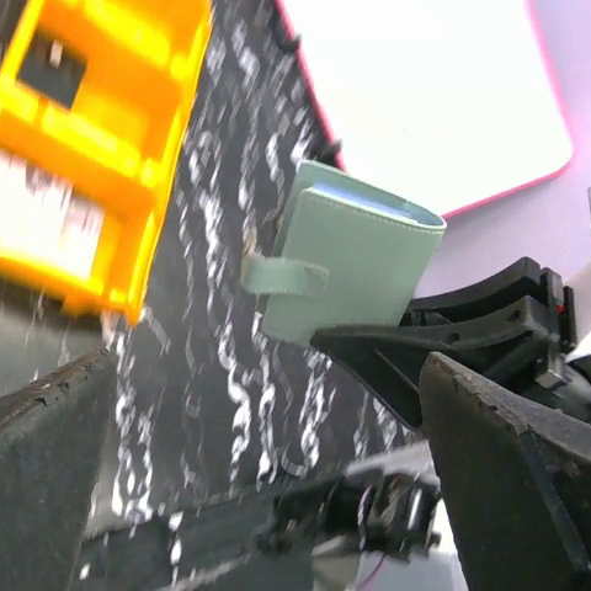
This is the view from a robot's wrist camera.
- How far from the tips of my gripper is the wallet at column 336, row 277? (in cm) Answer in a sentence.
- The gap from the gripper tips to the wallet at column 336, row 277 is around 14.2 cm.
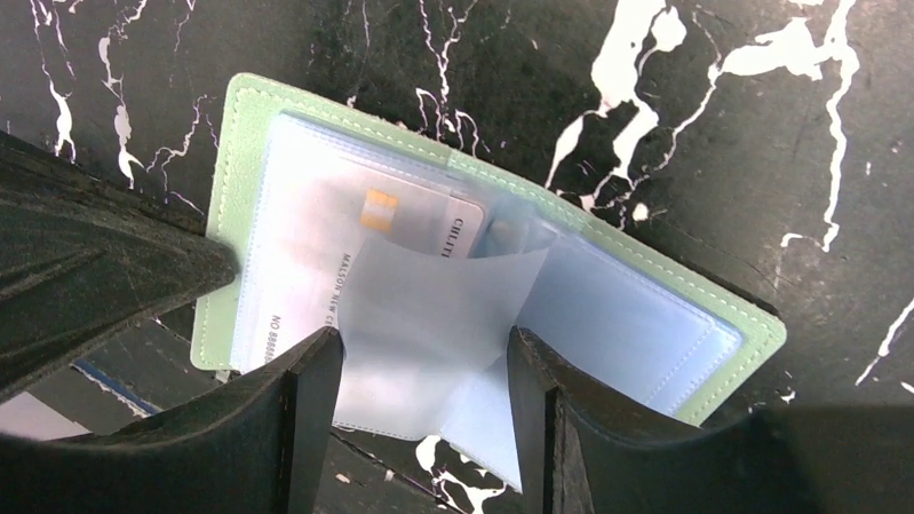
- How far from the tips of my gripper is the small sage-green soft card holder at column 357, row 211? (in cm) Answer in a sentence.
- The gap from the gripper tips to the small sage-green soft card holder at column 357, row 211 is around 4.2 cm.
